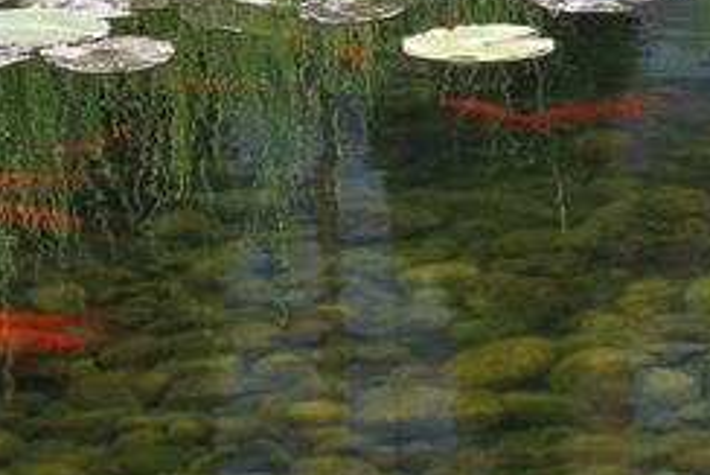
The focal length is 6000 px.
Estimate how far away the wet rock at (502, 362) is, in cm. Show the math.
Opposite edges: (446, 372), (557, 350)
Actual size ≈ 13.7 cm
Apparent size = √((557 - 446)² + (372 - 350)²) = 113 px
Depth = focal length · actual size / apparent size = 6000 · 13.7 / 113 = 727.4 cm
